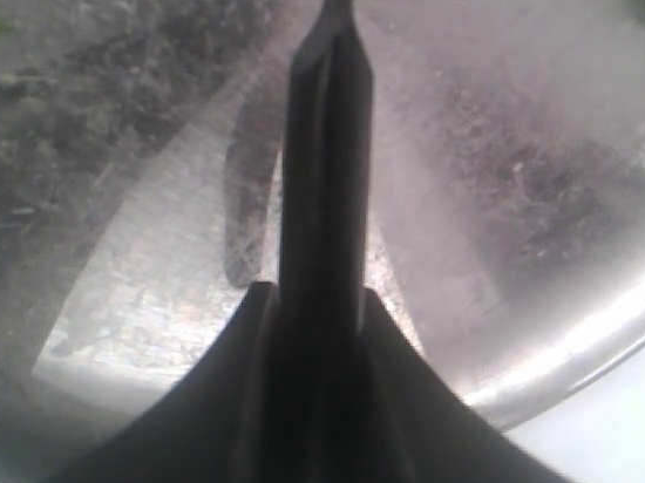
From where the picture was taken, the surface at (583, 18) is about 12 centimetres away.
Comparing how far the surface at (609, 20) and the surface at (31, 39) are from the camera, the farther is the surface at (609, 20).
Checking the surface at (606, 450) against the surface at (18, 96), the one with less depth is the surface at (18, 96).
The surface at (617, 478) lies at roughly 25 centimetres from the camera.
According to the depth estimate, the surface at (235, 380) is 8 centimetres from the camera.
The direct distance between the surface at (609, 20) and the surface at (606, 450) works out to 18 centimetres.
